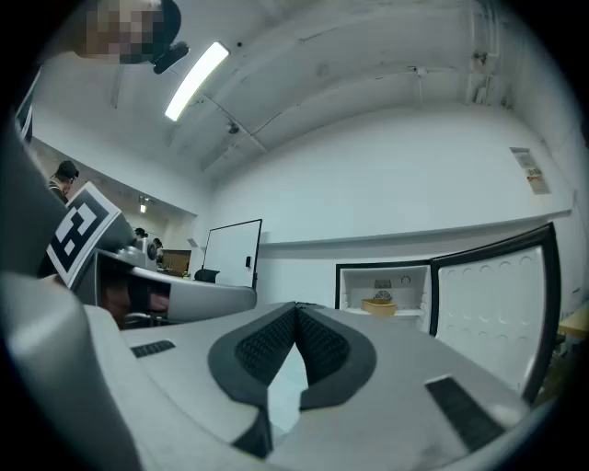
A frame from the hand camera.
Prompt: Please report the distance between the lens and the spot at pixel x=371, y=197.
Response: The camera is 1.082 m from the spot at pixel x=371, y=197.

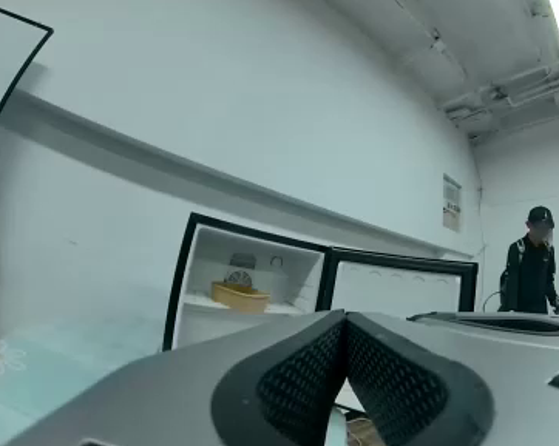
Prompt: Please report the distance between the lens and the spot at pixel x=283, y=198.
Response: The camera is 1.298 m from the spot at pixel x=283, y=198.

